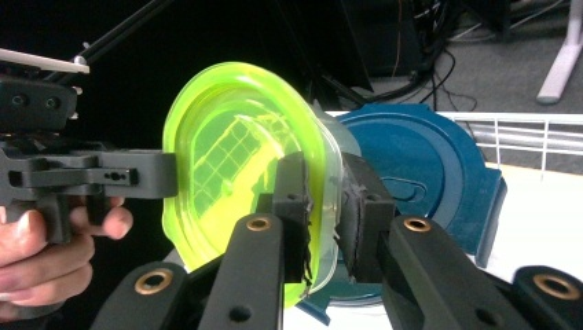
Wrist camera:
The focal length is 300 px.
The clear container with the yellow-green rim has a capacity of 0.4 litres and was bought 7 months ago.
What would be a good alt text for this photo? A gripper holds a clear container with a yellow-green rim near a round blue lid-like object, with a hand and another gripper at the left.
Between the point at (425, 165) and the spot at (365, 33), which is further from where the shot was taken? the spot at (365, 33)
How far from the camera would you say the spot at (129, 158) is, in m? about 0.153 m
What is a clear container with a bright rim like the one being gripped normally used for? It is normally used for holding or storing things such as food.
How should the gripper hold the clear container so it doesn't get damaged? Grip the rim gently but firmly.
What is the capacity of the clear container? 0.4 litres
